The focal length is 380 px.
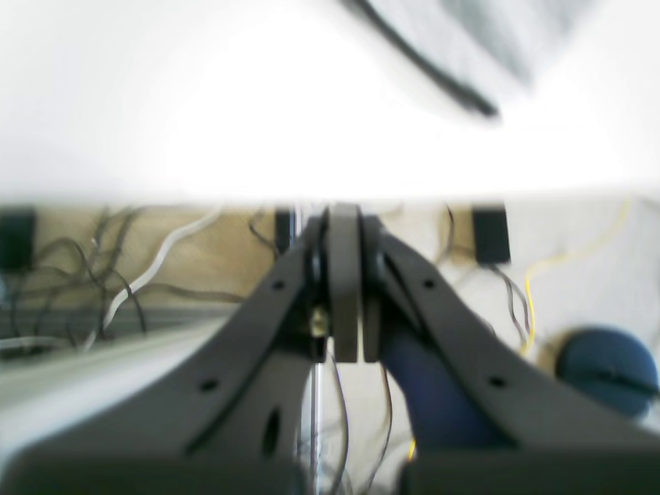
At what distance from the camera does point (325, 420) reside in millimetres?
873

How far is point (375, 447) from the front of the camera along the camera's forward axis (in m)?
0.858

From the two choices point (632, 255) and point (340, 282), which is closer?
point (340, 282)

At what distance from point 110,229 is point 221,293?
0.326 m

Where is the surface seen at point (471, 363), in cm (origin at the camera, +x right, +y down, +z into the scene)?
(2.3, 1.9, 6.0)

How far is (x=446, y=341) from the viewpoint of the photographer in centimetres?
6.6

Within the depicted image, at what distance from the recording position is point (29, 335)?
3.138ft

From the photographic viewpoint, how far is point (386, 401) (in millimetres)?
867

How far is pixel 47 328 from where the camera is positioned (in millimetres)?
955

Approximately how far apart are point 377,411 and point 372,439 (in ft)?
0.208

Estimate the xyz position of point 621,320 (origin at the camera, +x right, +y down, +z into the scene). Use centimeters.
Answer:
(68.6, 17.2, 83.8)

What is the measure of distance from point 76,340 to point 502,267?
104.2cm

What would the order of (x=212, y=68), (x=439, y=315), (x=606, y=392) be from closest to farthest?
(x=439, y=315) → (x=212, y=68) → (x=606, y=392)

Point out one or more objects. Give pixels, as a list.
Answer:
- shirt (505, 27)

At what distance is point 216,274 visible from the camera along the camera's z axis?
3.067ft

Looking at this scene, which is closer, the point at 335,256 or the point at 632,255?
the point at 335,256

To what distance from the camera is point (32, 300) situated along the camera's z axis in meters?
0.965

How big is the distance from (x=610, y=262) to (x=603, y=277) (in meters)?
0.041
